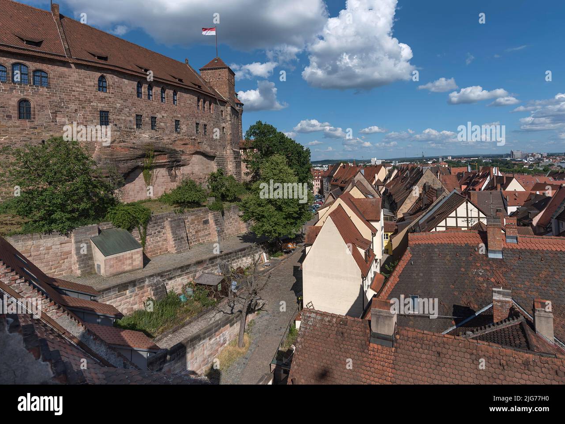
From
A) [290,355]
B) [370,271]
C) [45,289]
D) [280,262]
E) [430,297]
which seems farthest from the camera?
[280,262]

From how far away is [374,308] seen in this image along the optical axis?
710 centimetres

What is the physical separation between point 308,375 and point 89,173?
18.9m

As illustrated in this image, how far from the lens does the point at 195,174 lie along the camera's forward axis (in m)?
33.6

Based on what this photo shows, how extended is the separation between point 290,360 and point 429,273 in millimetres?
6238

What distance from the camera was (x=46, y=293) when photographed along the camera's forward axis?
8.05 metres

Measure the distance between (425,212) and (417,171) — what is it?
24245mm

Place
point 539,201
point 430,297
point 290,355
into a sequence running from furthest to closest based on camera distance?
point 539,201 → point 290,355 → point 430,297

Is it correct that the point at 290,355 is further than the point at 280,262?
No

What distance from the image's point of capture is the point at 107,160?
24226 millimetres

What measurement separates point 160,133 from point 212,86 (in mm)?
14240

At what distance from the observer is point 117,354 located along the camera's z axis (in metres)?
8.18

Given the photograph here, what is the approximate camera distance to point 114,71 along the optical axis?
2487 centimetres

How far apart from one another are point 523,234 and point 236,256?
17105mm

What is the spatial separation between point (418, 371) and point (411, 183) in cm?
3652

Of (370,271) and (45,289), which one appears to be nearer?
(45,289)

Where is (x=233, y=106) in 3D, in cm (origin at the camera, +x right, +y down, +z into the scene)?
(-656, -1395, 4171)

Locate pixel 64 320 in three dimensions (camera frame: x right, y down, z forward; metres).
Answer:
(-5.19, 2.57, 7.49)

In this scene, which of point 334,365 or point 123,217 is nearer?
point 334,365

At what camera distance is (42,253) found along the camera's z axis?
16615mm

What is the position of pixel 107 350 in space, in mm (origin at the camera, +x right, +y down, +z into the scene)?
(-4408, 3497, 7931)

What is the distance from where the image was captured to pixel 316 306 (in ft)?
50.6

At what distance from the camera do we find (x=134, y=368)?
8567 mm
